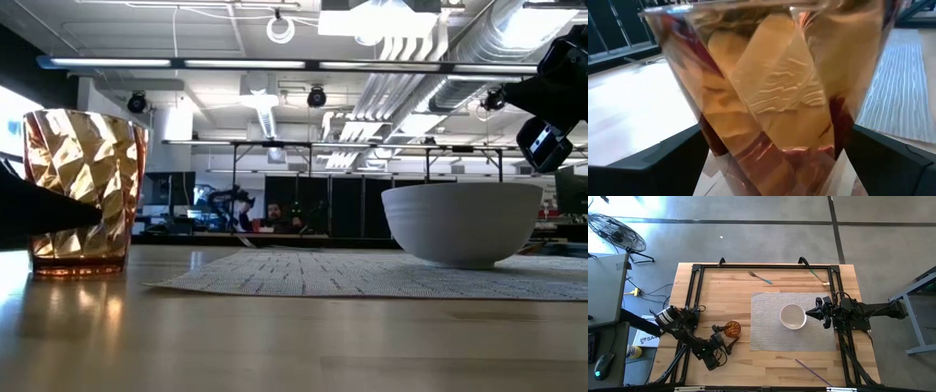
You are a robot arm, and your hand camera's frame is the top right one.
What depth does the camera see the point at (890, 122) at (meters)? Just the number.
0.170
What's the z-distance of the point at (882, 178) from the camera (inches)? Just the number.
2.9
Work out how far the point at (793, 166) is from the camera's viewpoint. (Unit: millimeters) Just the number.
81
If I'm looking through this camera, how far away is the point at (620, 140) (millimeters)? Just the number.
202
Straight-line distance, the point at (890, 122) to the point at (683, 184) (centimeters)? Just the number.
18.6
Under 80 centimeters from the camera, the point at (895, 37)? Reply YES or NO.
YES
